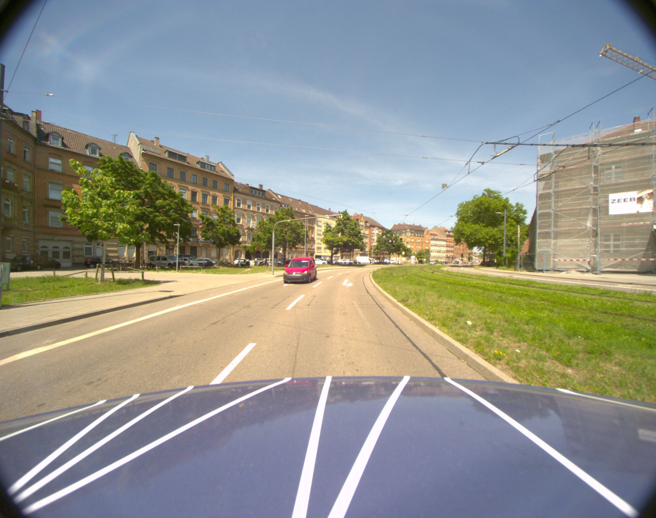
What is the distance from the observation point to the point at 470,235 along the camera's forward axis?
4797 centimetres

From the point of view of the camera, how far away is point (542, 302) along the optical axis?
8496mm

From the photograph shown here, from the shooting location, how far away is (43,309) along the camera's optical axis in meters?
7.32

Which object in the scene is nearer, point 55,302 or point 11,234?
point 55,302

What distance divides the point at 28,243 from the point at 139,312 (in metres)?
37.1

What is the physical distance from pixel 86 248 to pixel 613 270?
6275cm

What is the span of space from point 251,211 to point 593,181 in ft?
176

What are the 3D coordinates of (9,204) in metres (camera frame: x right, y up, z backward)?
(-33.51, 5.98, -24.14)

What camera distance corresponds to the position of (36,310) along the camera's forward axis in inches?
283

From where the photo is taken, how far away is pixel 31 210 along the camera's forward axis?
28.4 metres

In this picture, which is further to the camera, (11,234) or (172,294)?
(11,234)

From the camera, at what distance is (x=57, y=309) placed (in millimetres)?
7363

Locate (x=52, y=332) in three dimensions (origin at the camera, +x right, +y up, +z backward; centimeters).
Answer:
(-681, -175, -567)

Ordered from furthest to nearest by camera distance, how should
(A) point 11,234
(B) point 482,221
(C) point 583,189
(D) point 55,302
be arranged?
(B) point 482,221 > (A) point 11,234 > (C) point 583,189 > (D) point 55,302

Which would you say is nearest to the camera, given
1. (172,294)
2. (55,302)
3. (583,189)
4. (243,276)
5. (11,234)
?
(55,302)

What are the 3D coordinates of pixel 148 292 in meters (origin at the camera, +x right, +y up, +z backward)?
(-8.86, -1.51, -11.31)

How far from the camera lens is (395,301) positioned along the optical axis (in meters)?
8.59

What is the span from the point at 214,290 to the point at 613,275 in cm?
3324

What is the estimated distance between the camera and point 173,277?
60.0 ft

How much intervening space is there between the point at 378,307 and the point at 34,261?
119ft

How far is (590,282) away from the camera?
16.1 m

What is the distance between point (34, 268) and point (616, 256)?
58.7 m

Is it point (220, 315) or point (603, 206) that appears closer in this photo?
point (220, 315)
